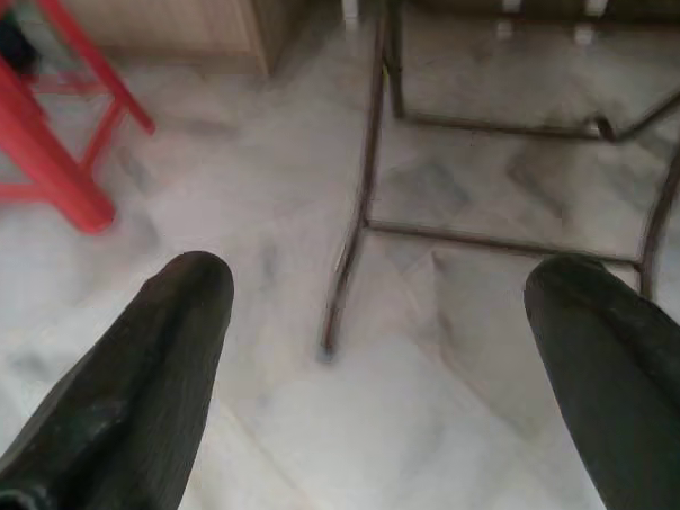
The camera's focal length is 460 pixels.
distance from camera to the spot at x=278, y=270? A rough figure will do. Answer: Close to 83 centimetres.
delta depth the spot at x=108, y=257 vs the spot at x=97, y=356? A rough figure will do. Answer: Just about 82 centimetres.
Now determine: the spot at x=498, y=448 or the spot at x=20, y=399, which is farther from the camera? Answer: The spot at x=20, y=399 sits farther back.
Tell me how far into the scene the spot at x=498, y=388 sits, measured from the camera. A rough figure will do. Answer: It's 69 centimetres away.
